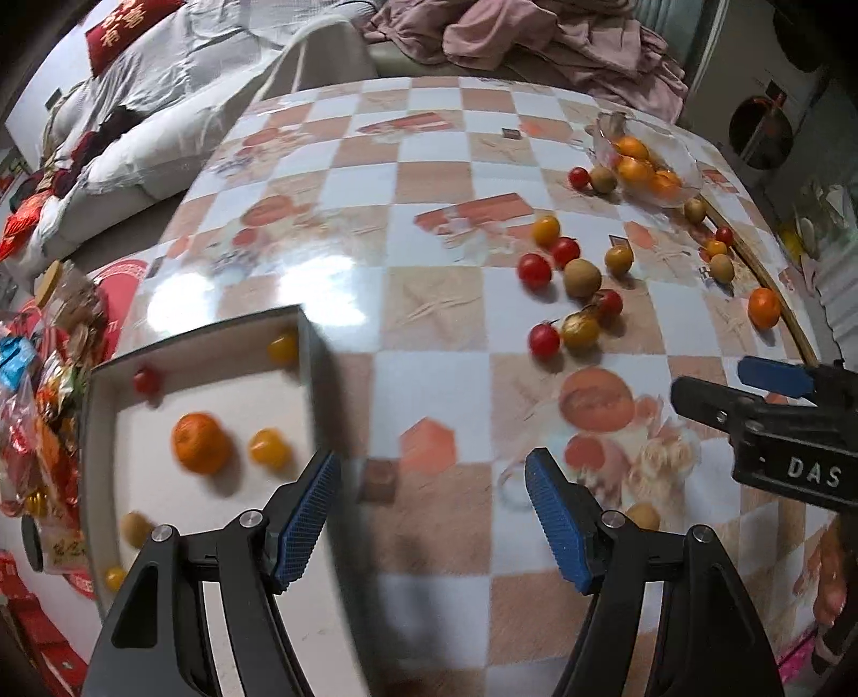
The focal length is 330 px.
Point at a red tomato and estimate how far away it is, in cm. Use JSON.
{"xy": [534, 272], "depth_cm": 19.5}
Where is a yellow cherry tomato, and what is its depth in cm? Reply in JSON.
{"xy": [546, 228], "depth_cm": 20.9}
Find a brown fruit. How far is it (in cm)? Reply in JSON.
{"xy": [582, 279], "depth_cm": 18.9}
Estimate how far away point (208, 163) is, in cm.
29.2
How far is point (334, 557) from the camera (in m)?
0.122
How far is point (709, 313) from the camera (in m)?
0.202
